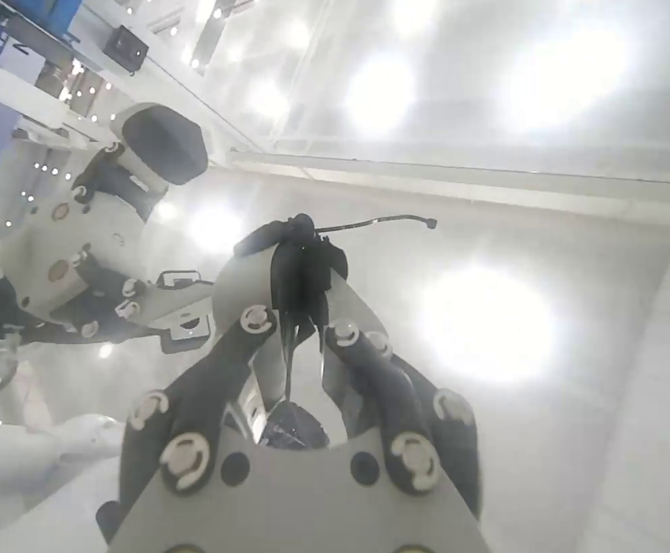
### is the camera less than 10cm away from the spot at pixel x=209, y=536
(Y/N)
Y

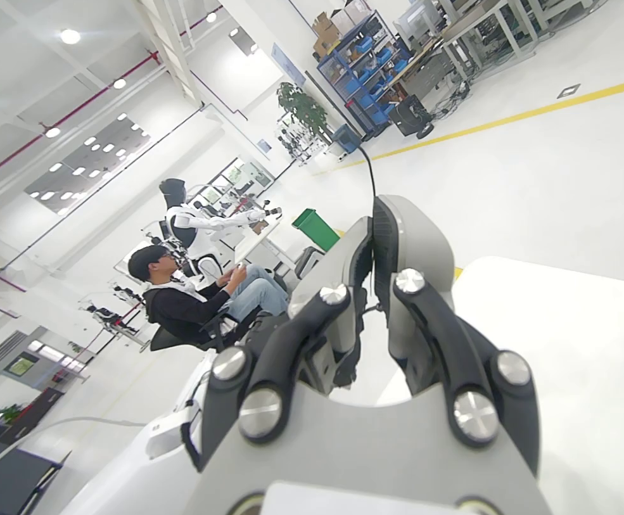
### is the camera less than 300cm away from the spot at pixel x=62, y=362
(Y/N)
N

